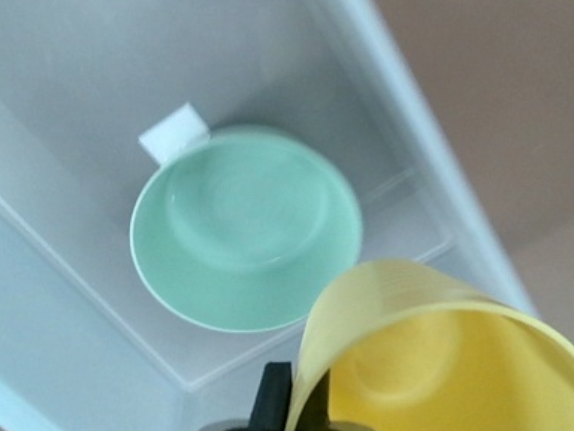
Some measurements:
Prompt: Find the distance between the cup at 479,401 and the camera. Measure in metres. Format: JSON
Response: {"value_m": 0.205}

Prompt: Find the distance between the bowl at 247,228 and the camera. Measure in metres. Format: JSON
Response: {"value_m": 0.361}

Prompt: Find the distance between pixel 470,211 and the camera. Measure in metres. Format: JSON
Response: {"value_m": 0.362}

Prompt: Find the distance between pixel 133,349 and the camera. Measure in metres. Format: JSON
Response: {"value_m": 0.410}

